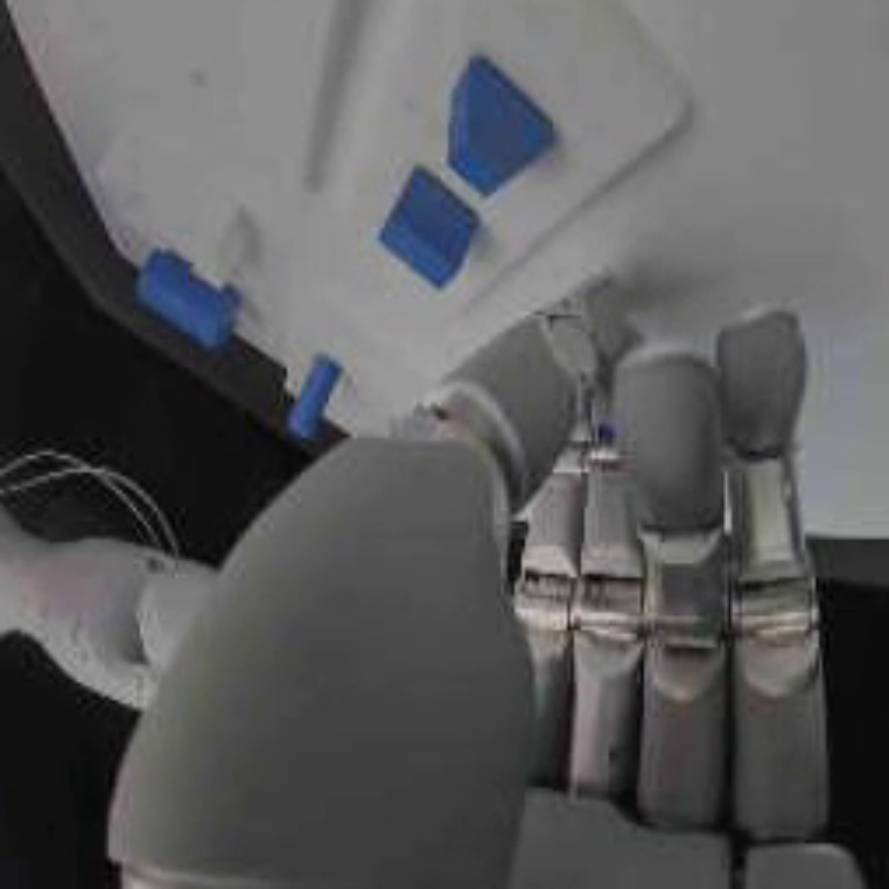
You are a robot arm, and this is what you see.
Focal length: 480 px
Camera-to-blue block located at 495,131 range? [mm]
80 millimetres
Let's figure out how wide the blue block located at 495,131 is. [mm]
18 millimetres
